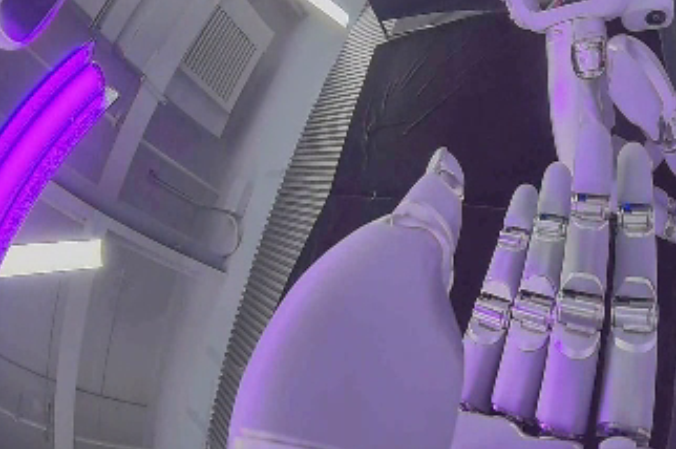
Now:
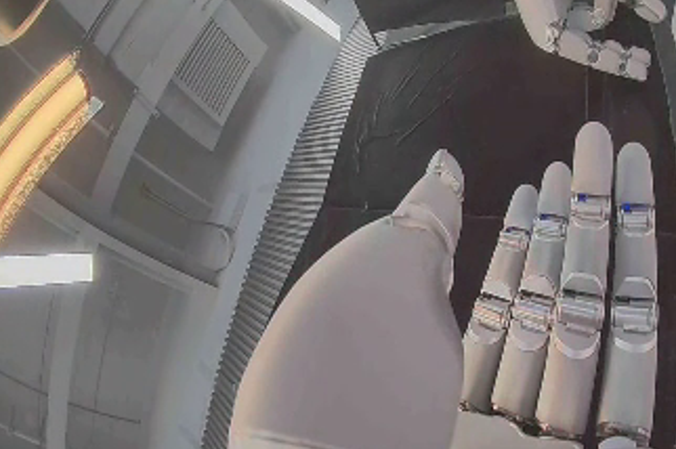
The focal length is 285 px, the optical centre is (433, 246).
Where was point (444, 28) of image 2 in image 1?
[452, 17]
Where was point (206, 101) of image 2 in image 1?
[213, 88]
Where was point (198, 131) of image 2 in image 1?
[205, 117]
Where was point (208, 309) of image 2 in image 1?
[216, 294]
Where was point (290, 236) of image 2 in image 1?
[298, 222]
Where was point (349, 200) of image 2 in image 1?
[357, 188]
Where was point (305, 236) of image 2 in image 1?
[313, 222]
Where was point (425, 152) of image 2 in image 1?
[428, 147]
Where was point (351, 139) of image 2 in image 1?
[359, 127]
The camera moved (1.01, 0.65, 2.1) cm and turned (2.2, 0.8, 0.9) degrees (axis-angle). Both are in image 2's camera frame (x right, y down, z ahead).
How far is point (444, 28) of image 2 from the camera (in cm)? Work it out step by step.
Same point in image 1: (452, 17)
Lens distortion: too large to triangulate
Estimated depth ≈ 127.6 cm
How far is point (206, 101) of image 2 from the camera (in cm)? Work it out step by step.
Same point in image 1: (213, 88)
Lens distortion: too large to triangulate
Estimated depth ≈ 154.3 cm
